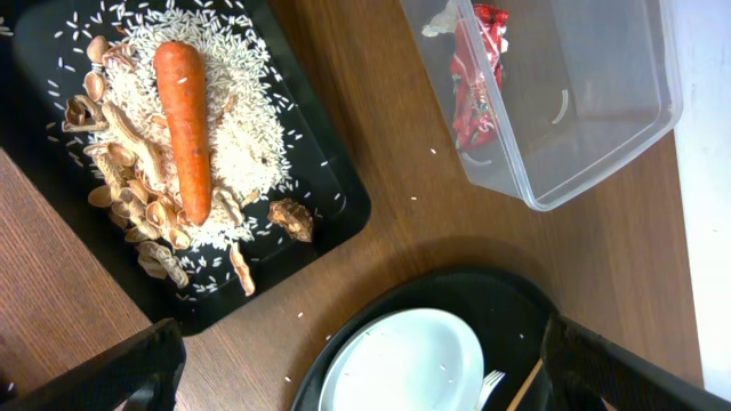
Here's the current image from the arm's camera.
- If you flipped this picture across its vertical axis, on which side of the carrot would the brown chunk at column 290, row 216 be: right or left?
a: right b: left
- b
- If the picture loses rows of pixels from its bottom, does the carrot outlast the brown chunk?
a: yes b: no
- a
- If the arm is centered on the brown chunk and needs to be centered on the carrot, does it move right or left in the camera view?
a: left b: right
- a
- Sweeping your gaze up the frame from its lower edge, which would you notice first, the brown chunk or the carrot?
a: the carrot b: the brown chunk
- b
